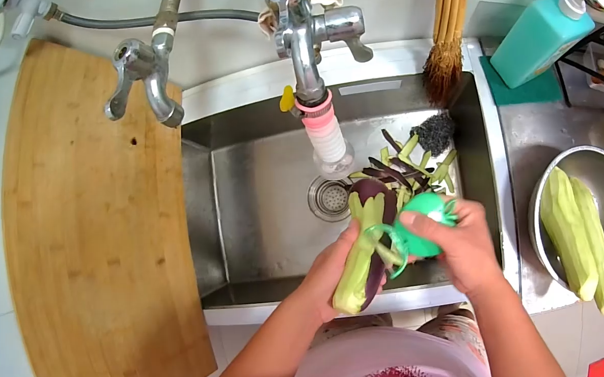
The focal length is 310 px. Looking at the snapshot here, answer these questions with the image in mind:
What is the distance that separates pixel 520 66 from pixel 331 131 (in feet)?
1.189

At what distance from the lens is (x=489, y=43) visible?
463mm

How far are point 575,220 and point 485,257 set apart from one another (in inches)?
9.32

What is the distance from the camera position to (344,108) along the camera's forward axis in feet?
2.196

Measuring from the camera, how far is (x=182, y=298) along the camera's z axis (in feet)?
1.649

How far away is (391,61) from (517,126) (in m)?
0.248

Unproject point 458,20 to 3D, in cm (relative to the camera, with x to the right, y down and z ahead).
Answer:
(19.0, -23.3, 33.6)

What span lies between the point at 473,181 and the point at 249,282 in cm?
56.3

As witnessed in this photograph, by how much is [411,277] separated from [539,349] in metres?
0.370

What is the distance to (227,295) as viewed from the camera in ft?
2.401

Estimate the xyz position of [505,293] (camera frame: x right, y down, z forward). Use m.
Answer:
(0.191, 0.097, 0.238)

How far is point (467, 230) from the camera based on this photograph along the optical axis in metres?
0.254

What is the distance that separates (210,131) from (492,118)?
634mm

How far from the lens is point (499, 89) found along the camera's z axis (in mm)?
446

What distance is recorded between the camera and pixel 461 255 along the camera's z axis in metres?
0.250

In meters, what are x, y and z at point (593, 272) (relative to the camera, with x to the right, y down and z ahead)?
(0.396, 0.105, 0.279)

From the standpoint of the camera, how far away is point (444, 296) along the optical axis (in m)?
0.446

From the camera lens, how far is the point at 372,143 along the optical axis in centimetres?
69.0
